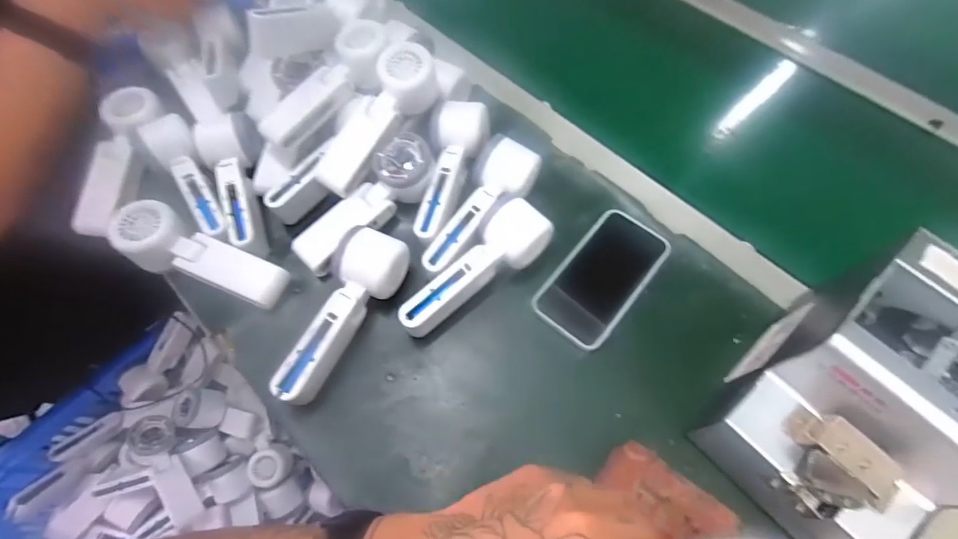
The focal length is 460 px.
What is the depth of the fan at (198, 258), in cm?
43.2
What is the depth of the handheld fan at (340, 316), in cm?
41.2
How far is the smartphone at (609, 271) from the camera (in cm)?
44.7
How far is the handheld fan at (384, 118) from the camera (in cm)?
46.4
